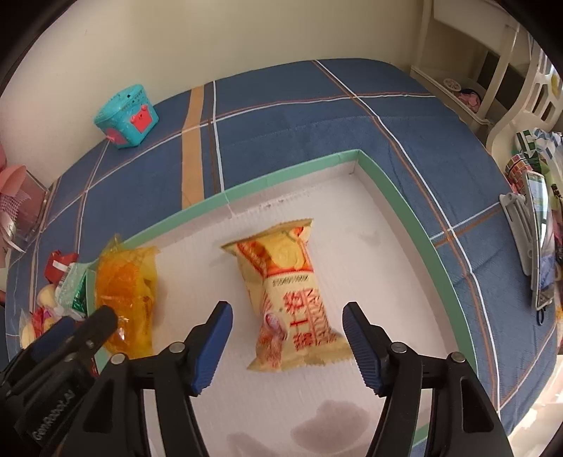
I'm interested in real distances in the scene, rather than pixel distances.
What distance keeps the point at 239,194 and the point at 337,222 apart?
0.266ft

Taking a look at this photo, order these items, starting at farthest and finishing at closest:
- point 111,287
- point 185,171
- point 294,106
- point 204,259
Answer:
point 294,106 → point 185,171 → point 204,259 → point 111,287

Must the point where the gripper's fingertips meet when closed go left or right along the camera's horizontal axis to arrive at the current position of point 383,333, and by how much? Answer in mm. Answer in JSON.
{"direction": "right", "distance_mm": 40}

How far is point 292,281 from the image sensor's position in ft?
0.364

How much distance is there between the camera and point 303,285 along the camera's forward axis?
0.110 metres

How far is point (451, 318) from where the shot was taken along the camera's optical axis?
119mm

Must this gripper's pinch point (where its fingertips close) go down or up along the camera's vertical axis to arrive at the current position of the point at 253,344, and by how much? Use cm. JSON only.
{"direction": "down", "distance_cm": 3.0}

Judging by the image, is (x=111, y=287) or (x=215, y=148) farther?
(x=215, y=148)

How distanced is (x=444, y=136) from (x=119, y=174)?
45.6 cm

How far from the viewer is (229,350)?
0.446 ft

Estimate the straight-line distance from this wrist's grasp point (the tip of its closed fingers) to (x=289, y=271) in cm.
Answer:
2.9

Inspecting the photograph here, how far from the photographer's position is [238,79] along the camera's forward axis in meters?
0.297

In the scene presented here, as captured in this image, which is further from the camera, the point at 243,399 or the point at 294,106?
the point at 294,106

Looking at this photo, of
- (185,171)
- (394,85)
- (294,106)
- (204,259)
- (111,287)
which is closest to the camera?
(111,287)

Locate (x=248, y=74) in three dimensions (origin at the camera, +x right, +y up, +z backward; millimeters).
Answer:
(-68, 322, -304)

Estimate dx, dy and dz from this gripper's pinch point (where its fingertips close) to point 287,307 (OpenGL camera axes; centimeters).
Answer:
(0.0, 0.6, 2.1)

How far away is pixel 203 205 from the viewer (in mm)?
161

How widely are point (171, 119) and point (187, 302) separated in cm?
29.3

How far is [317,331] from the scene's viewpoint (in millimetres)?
105

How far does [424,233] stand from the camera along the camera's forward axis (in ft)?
0.436

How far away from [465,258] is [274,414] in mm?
199

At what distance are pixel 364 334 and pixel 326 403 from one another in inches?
3.03

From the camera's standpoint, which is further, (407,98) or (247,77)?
(247,77)

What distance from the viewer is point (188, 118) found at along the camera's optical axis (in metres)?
0.255

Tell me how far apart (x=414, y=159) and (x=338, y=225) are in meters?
0.127

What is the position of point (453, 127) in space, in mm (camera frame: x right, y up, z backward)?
(256, 183, -215)

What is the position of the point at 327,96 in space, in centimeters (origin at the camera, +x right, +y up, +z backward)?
(5.9, 21.0, -24.5)
